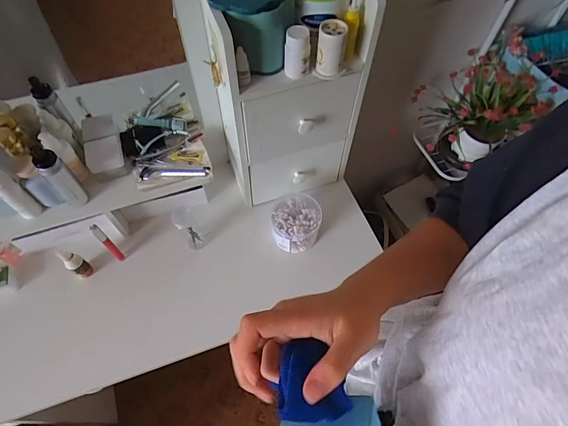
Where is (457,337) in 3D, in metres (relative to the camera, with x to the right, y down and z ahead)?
(0.122, 0.088, 0.257)

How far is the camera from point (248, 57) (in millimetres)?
521

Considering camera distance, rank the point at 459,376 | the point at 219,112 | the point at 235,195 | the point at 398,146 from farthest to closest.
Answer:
the point at 398,146, the point at 235,195, the point at 219,112, the point at 459,376

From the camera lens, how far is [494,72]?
35.42 inches

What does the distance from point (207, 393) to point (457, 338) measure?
1.187 meters

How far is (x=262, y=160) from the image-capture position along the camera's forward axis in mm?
669

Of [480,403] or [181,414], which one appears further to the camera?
[181,414]

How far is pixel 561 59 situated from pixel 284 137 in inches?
27.24

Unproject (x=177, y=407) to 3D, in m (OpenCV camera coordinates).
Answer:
(-0.355, 0.649, 1.212)

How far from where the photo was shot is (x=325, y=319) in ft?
0.878

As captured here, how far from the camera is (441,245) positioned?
0.368 m

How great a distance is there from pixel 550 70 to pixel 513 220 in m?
0.795

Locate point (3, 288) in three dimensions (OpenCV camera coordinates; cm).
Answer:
(-53.7, 14.5, 69.1)

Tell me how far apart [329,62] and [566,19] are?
0.769 m

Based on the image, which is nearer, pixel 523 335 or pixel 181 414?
pixel 523 335

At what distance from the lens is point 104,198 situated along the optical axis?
668mm

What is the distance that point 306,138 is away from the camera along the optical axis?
661mm

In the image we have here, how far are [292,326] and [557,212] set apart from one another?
0.185 metres

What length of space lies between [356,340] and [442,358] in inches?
2.58

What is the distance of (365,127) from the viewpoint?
0.974 metres

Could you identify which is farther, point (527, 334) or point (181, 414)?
point (181, 414)

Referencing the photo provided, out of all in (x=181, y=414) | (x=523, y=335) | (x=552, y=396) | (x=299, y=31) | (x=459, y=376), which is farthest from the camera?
(x=181, y=414)

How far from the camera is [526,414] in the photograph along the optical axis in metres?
0.204
